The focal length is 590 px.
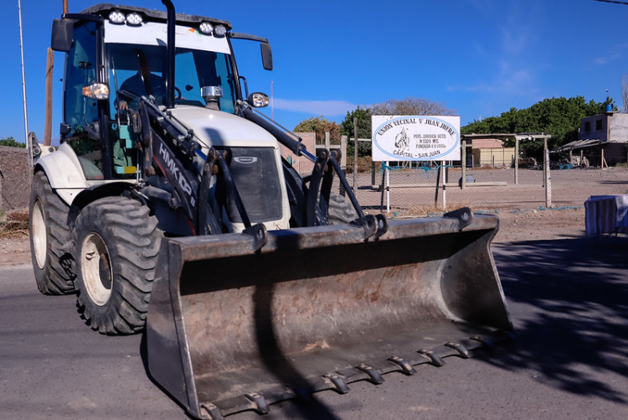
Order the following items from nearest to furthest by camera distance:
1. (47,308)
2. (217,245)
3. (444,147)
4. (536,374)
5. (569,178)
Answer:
(217,245) < (536,374) < (47,308) < (444,147) < (569,178)

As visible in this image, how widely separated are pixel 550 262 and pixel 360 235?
537cm

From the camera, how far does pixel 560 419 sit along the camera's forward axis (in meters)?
3.55

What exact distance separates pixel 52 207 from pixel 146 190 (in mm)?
1703

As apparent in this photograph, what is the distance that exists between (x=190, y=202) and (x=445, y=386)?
95.0 inches

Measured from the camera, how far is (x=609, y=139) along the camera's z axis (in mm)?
51375

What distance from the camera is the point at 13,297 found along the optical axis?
23.0 ft

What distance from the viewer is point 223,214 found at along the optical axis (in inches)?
187

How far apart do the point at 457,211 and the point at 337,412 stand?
198 cm

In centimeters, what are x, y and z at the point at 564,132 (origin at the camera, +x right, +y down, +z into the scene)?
(2679, -832, 6266)

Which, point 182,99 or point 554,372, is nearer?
point 554,372

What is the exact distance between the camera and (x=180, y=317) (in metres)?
3.54

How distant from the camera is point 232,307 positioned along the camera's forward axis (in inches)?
166

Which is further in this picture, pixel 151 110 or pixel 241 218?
pixel 151 110

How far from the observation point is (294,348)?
440 cm

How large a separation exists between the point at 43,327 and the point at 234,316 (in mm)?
2530

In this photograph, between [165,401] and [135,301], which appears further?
[135,301]

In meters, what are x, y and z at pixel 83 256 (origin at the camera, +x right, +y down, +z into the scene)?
(-2.10, 0.43, 5.35)

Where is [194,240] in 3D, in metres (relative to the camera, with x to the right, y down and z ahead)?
(-0.73, 0.18, 3.57)

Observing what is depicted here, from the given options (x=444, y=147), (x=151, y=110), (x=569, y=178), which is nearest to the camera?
(x=151, y=110)

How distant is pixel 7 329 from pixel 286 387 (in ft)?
10.8

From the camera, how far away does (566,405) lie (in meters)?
3.75

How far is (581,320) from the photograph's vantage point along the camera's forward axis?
562cm
